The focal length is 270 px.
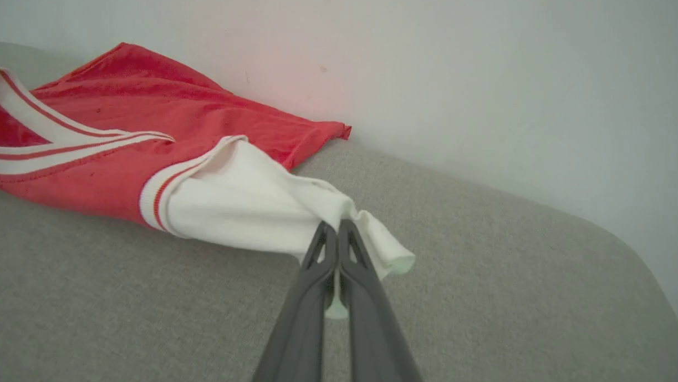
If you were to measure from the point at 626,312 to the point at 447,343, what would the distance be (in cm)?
20.2

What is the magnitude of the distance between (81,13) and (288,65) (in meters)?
0.365

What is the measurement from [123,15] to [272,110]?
0.289m

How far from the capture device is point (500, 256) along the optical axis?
0.255 metres

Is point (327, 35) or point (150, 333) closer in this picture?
point (150, 333)

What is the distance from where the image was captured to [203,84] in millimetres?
392

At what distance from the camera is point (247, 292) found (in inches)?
7.20

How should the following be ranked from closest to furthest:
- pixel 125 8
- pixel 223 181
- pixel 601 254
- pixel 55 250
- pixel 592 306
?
1. pixel 223 181
2. pixel 55 250
3. pixel 592 306
4. pixel 601 254
5. pixel 125 8

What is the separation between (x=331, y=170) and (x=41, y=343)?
0.814 feet

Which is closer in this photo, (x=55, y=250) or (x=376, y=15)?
(x=55, y=250)

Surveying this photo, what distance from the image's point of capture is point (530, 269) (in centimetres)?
25.2

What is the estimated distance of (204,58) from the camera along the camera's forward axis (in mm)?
430

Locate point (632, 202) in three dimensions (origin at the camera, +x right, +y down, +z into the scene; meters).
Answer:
(0.437, 0.018, 0.385)

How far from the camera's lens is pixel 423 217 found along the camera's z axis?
0.894 feet

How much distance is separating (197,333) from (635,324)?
1.197ft

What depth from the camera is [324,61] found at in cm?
38.6

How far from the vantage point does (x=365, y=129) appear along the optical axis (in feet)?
1.438

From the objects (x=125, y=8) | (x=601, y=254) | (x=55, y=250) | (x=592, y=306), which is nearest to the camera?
(x=55, y=250)

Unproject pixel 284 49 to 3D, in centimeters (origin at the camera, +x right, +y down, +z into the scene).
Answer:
(-7.8, -20.3, 38.9)

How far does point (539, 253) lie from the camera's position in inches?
10.63

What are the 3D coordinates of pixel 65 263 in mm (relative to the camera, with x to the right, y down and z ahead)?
(-181, 48, 172)

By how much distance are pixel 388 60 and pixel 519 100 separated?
17.7 centimetres

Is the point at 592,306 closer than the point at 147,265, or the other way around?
the point at 147,265
